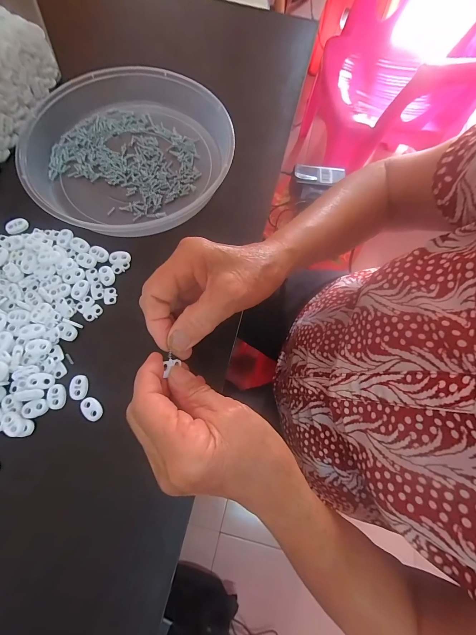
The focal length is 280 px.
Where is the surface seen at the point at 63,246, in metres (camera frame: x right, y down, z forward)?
(-0.191, -0.078, 0.311)

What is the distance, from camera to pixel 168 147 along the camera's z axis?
36.2 cm

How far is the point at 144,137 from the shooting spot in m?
0.366

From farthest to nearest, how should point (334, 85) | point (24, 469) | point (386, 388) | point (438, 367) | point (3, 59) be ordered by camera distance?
1. point (334, 85)
2. point (24, 469)
3. point (3, 59)
4. point (386, 388)
5. point (438, 367)

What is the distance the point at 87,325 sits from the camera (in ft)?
0.952

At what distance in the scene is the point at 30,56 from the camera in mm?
339

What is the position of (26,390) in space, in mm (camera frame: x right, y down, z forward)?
(-193, 67, 259)

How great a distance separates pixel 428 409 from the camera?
0.616 ft

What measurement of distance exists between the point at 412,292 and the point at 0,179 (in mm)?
465

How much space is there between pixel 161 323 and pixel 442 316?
0.197m

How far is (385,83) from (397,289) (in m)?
1.115

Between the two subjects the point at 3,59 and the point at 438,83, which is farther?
the point at 438,83

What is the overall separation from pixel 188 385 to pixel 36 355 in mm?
176

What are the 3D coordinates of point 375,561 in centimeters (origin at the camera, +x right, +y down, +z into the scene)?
(10.7, 18.9, 22.1)

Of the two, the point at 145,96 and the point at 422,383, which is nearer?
the point at 422,383

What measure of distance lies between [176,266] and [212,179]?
0.204 metres

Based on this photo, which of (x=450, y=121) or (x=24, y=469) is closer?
(x=24, y=469)

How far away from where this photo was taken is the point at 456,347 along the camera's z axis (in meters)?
0.180

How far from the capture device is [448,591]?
0.216 meters

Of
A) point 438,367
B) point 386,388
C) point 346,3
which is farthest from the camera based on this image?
point 346,3

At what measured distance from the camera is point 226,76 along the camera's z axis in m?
0.409

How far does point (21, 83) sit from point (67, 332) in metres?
0.312

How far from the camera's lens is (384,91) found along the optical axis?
948 mm
